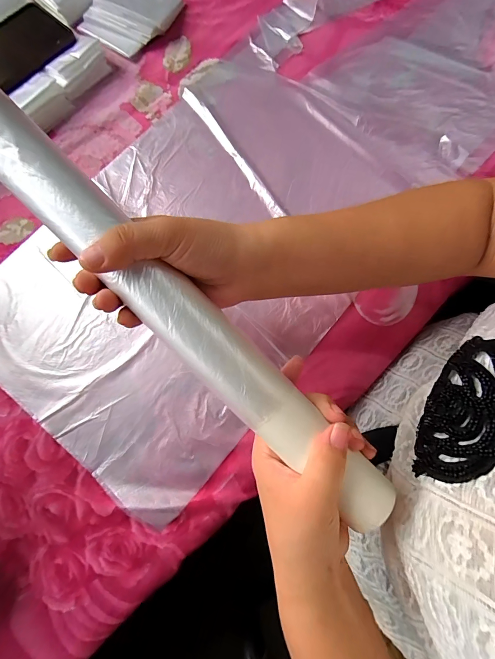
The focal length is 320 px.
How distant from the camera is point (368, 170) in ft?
1.11

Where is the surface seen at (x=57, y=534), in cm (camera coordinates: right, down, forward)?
(-16.7, 18.1, 29.4)

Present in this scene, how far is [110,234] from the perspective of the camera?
0.562ft

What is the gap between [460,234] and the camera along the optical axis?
0.723 feet

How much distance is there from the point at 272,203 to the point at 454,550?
0.32 metres

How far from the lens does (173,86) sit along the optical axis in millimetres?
370

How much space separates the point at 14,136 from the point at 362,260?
0.23m

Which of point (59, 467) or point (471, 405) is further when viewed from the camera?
point (59, 467)

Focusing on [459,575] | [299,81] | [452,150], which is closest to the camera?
[459,575]

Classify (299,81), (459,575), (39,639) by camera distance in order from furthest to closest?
(299,81)
(39,639)
(459,575)

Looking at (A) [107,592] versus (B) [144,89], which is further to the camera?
(B) [144,89]

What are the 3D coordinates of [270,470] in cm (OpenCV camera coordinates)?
(1.6, 9.0, 20.6)

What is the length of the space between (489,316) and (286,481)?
0.22m

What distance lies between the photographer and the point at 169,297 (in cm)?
19.1

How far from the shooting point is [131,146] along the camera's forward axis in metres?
0.36

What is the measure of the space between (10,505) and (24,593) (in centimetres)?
7.2

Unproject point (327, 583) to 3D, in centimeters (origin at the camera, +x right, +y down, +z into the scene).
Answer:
(4.9, 15.3, 19.3)

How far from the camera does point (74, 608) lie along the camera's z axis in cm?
28.5

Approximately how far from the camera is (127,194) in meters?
0.35

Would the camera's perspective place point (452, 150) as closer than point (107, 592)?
No

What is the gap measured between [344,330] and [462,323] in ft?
0.42

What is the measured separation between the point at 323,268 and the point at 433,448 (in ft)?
0.46

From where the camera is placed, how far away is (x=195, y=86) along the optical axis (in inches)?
14.40
